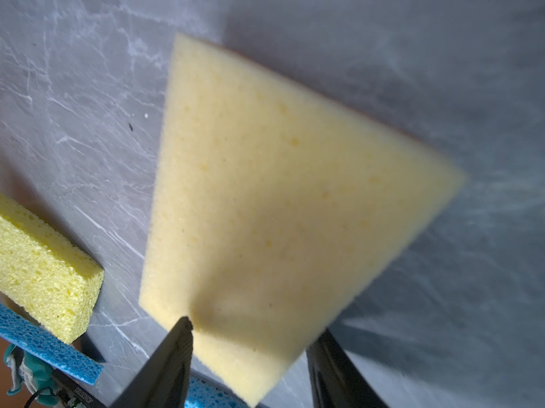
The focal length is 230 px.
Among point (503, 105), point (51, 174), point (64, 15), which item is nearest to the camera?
point (503, 105)

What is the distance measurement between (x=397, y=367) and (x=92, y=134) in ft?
0.555

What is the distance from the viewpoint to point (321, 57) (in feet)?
0.209

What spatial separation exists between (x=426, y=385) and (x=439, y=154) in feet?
0.252

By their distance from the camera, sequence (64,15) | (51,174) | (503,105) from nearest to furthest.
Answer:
(503,105)
(64,15)
(51,174)

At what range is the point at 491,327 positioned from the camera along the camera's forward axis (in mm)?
73

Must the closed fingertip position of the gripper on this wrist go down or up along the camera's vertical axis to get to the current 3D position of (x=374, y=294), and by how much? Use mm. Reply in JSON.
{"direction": "up", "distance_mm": 19}

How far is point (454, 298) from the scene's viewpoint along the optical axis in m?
0.074

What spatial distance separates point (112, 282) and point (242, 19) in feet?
0.594

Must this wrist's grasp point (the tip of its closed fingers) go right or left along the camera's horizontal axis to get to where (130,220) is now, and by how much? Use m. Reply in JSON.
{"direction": "left", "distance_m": 0.071}

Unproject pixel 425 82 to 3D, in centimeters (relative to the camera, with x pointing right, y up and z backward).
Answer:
(3.6, 2.7, -5.8)

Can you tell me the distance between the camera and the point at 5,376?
0.446 metres

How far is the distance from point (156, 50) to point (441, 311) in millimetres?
128

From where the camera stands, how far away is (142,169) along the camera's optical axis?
0.106 m

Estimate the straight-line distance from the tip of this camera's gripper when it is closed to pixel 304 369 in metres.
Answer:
0.038

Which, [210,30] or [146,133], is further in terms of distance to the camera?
[146,133]

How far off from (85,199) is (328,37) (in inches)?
6.32

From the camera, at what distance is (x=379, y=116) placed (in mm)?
64

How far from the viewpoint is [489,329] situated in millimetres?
74

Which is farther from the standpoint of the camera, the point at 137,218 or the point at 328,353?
the point at 137,218

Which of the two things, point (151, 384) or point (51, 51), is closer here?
point (151, 384)

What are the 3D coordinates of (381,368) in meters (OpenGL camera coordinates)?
(0.041, -0.058, -0.093)

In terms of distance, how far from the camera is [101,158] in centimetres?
11.6

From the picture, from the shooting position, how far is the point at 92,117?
10.7 cm

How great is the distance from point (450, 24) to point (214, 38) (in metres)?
0.062

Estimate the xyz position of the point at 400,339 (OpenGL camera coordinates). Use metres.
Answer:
(0.043, -0.044, -0.086)

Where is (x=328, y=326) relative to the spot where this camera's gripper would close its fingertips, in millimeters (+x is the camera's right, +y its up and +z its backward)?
(33, 2, -1)
